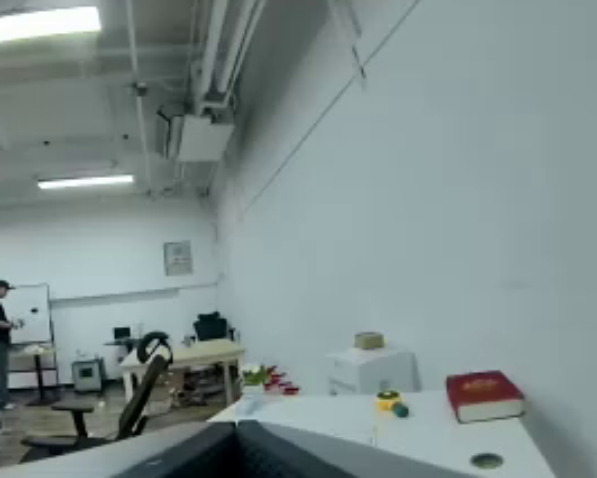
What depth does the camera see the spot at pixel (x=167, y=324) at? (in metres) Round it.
5.3
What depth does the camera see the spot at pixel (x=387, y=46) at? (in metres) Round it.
1.5
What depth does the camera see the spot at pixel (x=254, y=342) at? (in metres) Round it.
4.0
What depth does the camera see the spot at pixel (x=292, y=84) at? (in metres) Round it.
2.5
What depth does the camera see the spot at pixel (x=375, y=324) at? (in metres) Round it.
1.7
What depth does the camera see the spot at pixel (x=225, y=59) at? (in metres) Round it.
2.4
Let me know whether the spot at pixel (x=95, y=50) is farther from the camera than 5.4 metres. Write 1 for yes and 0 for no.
0
